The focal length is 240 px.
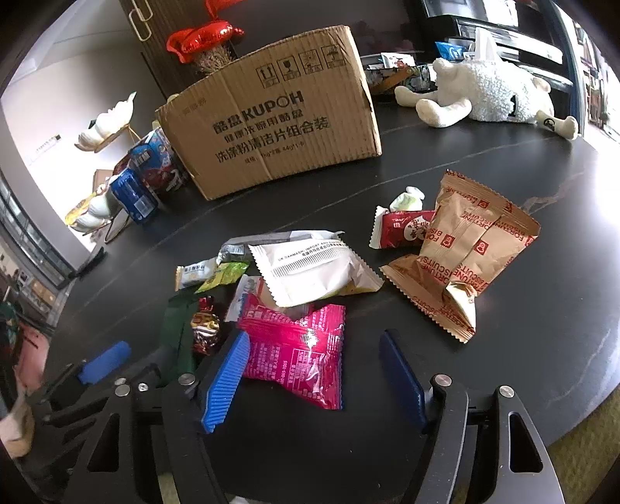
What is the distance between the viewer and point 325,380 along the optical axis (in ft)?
0.355

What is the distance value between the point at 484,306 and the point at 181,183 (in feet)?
1.699

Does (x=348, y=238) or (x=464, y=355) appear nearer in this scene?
(x=464, y=355)

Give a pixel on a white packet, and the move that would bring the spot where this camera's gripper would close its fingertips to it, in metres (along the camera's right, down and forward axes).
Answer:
(310,271), offset (-0.003, -0.034, -0.001)

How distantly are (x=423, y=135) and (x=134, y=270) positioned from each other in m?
0.438

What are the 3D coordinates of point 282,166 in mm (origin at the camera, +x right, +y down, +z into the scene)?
(-35, -112, 250)

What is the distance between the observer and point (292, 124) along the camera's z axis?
0.208 m

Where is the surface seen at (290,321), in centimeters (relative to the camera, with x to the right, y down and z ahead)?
(-1.2, 2.7, 11.8)

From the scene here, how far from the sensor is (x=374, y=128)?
0.678ft

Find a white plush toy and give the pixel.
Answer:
[492,93]

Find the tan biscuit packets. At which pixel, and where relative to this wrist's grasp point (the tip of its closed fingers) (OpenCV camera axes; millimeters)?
(477,248), offset (76, -45, -36)

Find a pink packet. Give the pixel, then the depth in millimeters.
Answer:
[298, 349], 111 millimeters

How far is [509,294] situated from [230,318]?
18.4 centimetres

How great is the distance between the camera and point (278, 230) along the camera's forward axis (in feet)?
0.694

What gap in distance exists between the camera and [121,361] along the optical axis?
0.457 ft

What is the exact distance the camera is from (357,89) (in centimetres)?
17.3

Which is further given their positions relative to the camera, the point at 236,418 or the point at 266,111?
the point at 266,111

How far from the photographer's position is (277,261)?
13.1 centimetres

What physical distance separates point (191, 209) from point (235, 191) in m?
0.091

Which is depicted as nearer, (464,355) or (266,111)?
(464,355)

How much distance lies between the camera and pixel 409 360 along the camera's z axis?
0.083m
